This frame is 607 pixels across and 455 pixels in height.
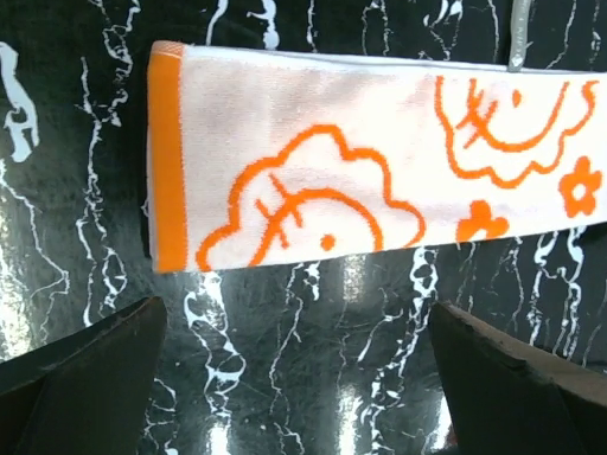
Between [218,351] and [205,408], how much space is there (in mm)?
42

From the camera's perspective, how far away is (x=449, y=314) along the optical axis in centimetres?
13.0

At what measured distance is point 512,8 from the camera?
31.5 centimetres

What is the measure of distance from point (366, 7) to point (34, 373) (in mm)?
260

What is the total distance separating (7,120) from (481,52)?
0.284 meters

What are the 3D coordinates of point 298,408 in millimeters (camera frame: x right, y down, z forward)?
(-4, 132, 330)

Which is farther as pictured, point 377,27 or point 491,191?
point 491,191

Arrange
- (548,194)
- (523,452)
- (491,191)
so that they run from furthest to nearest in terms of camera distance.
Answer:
(548,194) > (491,191) > (523,452)

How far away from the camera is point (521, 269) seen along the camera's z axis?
0.389 m

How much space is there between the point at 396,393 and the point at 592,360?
0.828 ft

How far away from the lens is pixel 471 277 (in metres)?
0.367

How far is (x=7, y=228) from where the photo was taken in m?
0.225

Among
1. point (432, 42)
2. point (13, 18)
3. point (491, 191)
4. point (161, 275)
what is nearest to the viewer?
point (13, 18)

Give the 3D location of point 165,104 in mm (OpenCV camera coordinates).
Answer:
(-67, -59, 225)

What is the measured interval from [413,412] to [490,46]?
0.288 m

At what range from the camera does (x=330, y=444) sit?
0.352m

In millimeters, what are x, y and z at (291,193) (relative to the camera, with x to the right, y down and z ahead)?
(-7, -19, 266)

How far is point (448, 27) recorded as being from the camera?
29.9 centimetres

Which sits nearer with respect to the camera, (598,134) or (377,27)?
(377,27)

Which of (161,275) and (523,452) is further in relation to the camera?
(161,275)

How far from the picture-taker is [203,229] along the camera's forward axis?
0.800ft

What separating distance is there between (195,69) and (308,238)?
0.111 m

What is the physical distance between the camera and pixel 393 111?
0.288 metres
